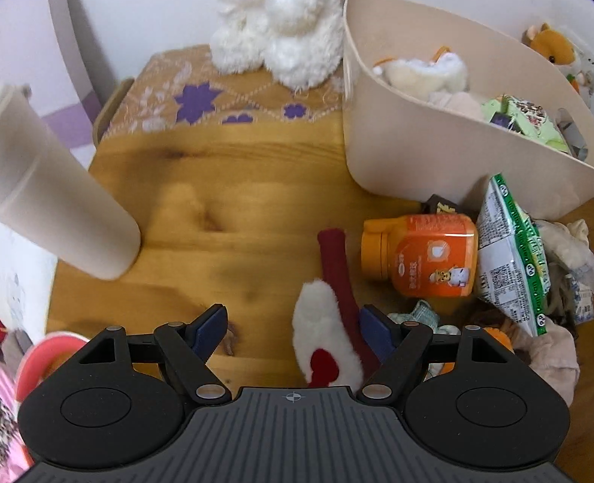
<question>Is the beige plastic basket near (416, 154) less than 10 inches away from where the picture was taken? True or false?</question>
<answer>true</answer>
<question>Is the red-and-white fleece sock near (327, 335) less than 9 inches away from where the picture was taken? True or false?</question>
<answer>true</answer>
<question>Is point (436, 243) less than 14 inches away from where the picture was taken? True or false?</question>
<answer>true</answer>
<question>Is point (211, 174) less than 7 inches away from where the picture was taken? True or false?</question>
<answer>false</answer>
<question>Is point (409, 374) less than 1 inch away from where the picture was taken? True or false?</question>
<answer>false</answer>
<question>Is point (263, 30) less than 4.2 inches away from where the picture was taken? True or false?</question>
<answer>false</answer>
